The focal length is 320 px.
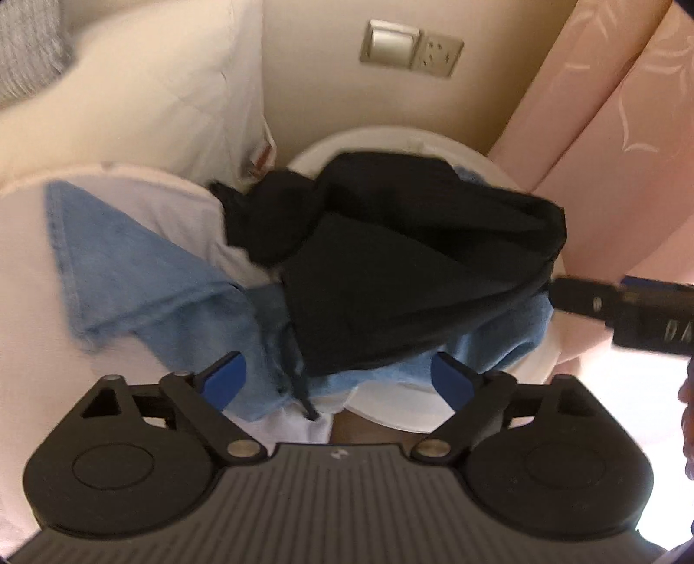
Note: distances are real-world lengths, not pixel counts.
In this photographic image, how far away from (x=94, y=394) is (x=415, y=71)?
0.612m

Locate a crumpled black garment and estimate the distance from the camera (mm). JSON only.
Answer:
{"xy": [412, 269], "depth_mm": 241}

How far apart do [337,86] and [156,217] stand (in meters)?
0.393

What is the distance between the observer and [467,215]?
0.916ft

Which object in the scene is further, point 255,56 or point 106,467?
point 255,56

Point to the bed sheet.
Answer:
[26,303]

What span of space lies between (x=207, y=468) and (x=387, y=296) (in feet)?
0.627

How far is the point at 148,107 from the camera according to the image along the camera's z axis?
0.917 ft

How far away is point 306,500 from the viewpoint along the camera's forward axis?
0.154 ft

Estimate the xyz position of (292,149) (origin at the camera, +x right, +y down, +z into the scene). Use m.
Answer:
(-0.102, -0.271, 0.629)

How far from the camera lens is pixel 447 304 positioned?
0.233m

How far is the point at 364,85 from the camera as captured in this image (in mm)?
505

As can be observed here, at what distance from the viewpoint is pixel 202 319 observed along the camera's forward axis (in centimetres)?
26.5

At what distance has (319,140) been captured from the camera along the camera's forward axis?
614mm

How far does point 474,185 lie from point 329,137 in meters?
0.390

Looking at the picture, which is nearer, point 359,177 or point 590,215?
point 359,177

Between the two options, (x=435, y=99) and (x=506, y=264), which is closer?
(x=506, y=264)

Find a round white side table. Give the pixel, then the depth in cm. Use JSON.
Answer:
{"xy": [391, 416], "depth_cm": 34.4}

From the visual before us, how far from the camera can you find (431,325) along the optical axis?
235 mm

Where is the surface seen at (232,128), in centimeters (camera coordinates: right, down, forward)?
(-15.3, -21.2, 40.0)
